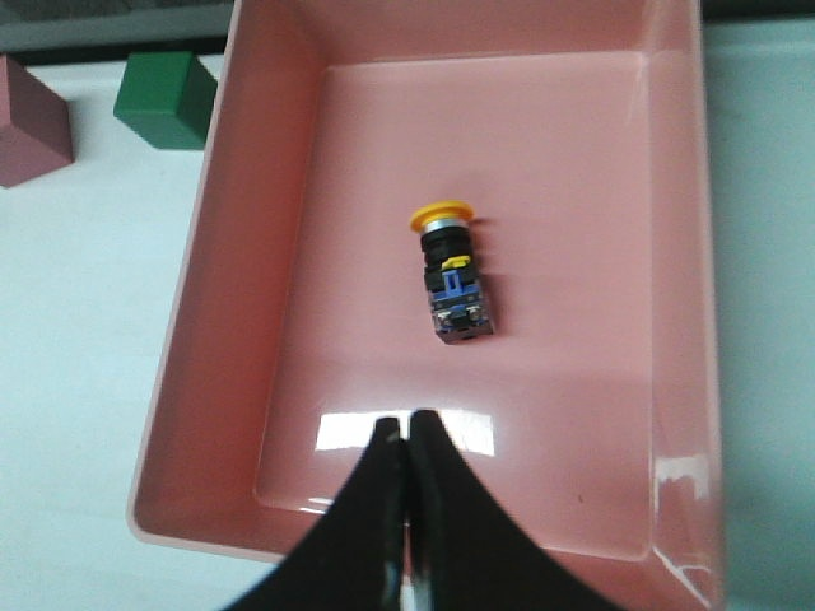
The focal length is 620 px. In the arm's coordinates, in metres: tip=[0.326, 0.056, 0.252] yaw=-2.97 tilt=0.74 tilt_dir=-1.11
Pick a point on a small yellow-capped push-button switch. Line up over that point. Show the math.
Small yellow-capped push-button switch: at (451, 278)
Spot straight below the gripper: (523, 491)
Error right in the picture: about -0.024 m
Error up in the picture: about 0.104 m
Picture right, in the arm's axes = (cos(yaw), sin(yaw)) = (cos(-2.97), sin(-2.97)) = (-0.985, -0.171)
Picture up, in the arm's axes = (-sin(yaw), cos(yaw)) = (0.171, -0.985)
Move = error right * picture right + error up * picture up = -0.024 * (-0.985, -0.171) + 0.104 * (0.171, -0.985) = (0.041, -0.098) m
Target = tip + move = (0.326, 0.056) + (0.041, -0.098) = (0.367, -0.042) m
Distance to move = sqrt(0.041^2 + (-0.098)^2) = 0.106 m
Lined up already (within 0.02 m)? 0.106 >= 0.02, so no
